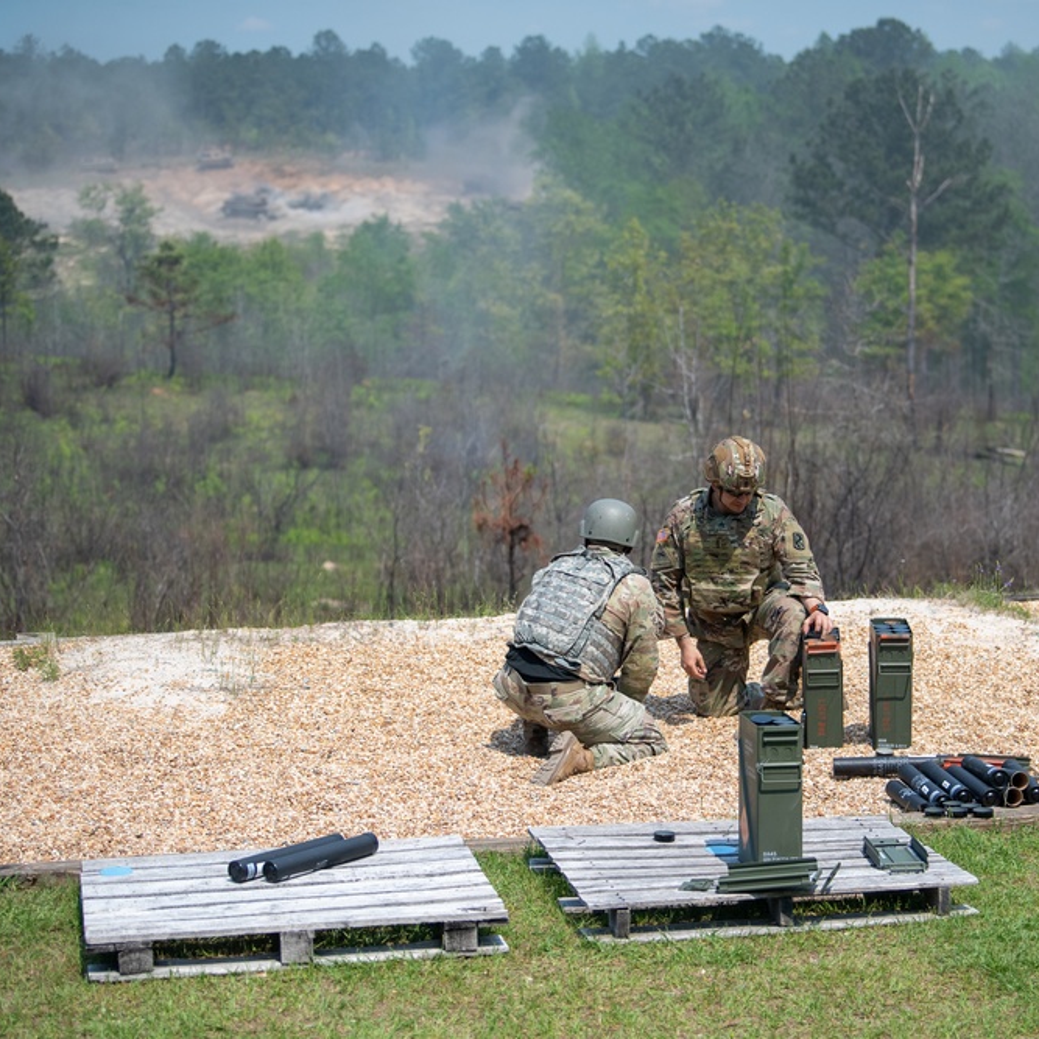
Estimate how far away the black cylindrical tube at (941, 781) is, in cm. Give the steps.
Endpoints: (923, 761), (969, 802)
Actual span ~ 31.4 cm
Span in pixels = sqrt((969 - 923)**2 + (802 - 761)**2) = 62 px
Focal length ~ 1670 px
Distance = focal length * actual span / span in pixels = 1670 * 31.4 / 62 = 845.8 cm
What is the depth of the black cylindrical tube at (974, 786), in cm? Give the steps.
Endpoints: (944, 767), (1001, 804)
Actual span ~ 33.8 cm
Span in pixels = sqrt((1001 - 944)**2 + (804 - 767)**2) = 68 px
Distance = focal length * actual span / span in pixels = 1670 * 33.8 / 68 = 830.1 cm
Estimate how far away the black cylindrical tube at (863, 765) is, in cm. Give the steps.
Endpoints: (832, 764), (903, 762)
Actual span ~ 38.5 cm
Span in pixels = sqrt((903 - 832)**2 + (764 - 762)**2) = 71 px
Distance = focal length * actual span / span in pixels = 1670 * 38.5 / 71 = 905.6 cm
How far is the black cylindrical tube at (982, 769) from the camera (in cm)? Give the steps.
Endpoints: (961, 760), (1009, 784)
Actual span ~ 27.2 cm
Span in pixels = sqrt((1009 - 961)**2 + (784 - 760)**2) = 54 px
Distance = focal length * actual span / span in pixels = 1670 * 27.2 / 54 = 841.2 cm
